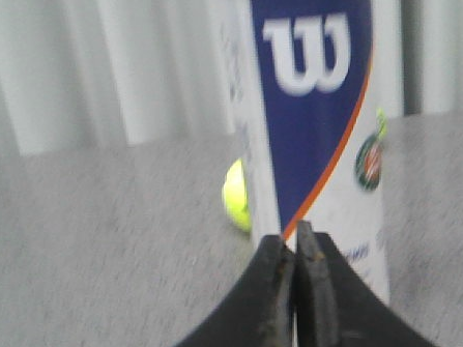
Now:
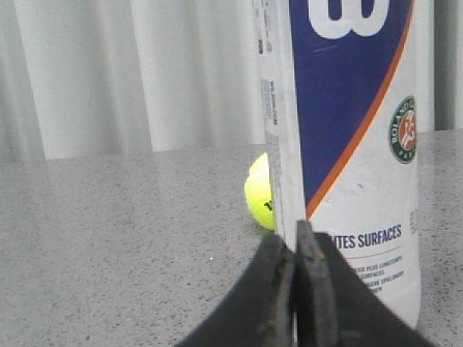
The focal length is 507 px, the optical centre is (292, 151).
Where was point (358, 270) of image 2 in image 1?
hidden
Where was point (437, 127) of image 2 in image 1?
[406, 112]
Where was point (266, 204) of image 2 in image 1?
[243, 210]
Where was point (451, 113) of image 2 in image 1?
[419, 97]
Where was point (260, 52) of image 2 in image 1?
[232, 96]
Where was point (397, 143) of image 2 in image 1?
[362, 176]
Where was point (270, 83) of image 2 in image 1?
[244, 124]
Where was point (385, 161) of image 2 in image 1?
[352, 192]
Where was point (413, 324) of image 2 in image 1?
hidden
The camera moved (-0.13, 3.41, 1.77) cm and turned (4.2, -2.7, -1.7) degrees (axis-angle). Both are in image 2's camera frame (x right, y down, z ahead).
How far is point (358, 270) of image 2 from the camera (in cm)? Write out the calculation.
In image 1: hidden, so can't triangulate
Estimated depth ≈ 23.2 cm
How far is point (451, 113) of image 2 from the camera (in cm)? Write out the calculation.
In image 1: (419, 97)
Lens distortion: small
Corrected for the turn = (419, 97) rotated by (-4.2, 2.7, 1.7) degrees = (445, 138)
Disparity in y = 138 - 113 = 25 px
Pixels from centre = 138 - 151 = -13 px
Depth = (focal length * move down - pixels from centre * move ahead) / disparity = (507 * 3.41 - (-13) * 1.77) / 25 = (1728.87 - (-23.01)) / 25 = 1751.88 / 25 = 70.1 cm
